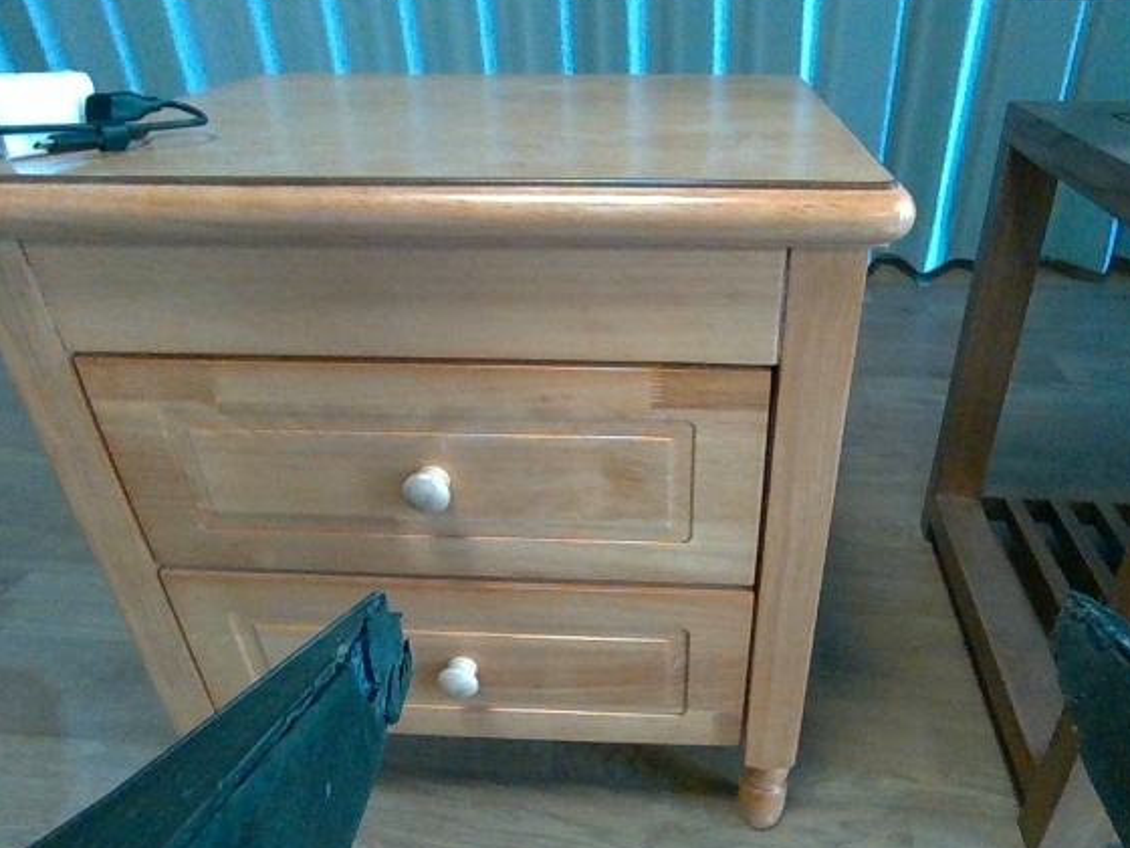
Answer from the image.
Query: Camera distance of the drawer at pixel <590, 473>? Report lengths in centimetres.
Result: 44.3 cm.
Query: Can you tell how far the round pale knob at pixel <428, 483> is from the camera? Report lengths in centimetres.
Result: That's 43.3 cm.
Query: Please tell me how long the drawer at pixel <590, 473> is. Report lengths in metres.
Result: Somewhere around 0.369 m.
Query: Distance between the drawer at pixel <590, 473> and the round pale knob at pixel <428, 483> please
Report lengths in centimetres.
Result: My estimate is 8.7 cm.
